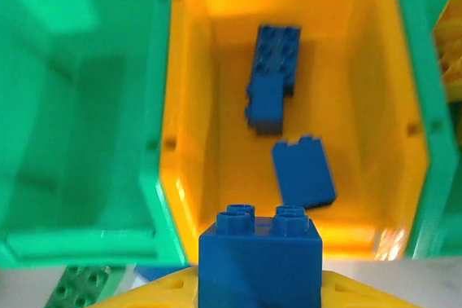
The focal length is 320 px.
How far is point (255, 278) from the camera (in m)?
0.078
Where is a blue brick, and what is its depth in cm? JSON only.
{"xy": [259, 262], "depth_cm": 7.8}
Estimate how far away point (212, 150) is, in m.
0.213
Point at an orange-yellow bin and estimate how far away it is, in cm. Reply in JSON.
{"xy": [355, 101], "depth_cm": 22.7}
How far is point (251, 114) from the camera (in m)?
0.206
